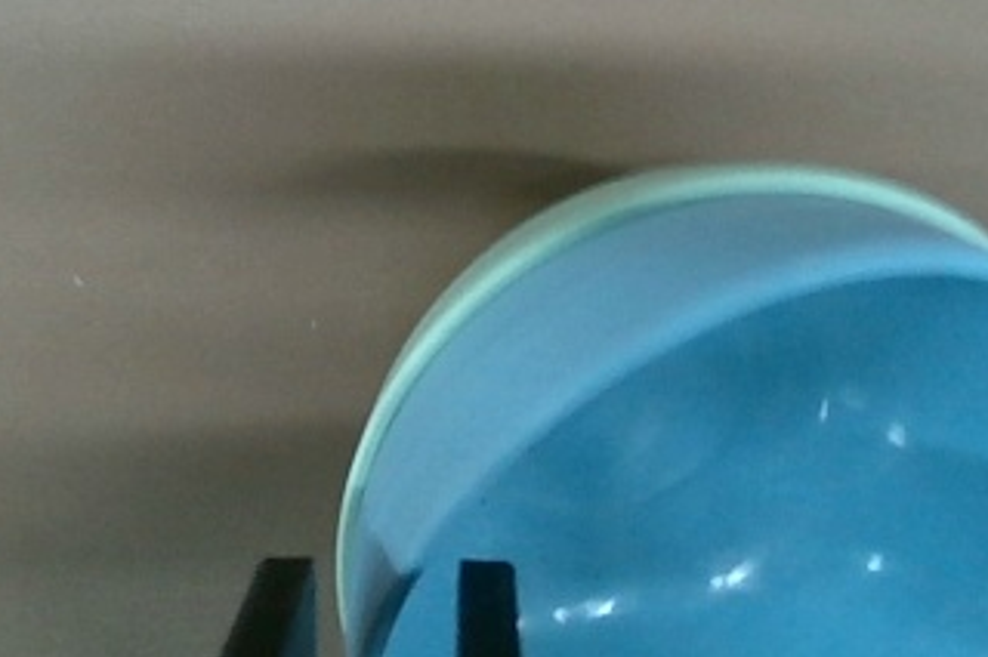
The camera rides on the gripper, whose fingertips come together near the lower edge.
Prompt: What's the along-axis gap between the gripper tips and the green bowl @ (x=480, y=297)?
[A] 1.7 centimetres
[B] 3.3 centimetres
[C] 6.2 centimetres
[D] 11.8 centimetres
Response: B

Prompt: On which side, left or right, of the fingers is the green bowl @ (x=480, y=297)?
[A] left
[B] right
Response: B

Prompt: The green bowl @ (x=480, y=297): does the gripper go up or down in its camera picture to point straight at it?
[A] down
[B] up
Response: B

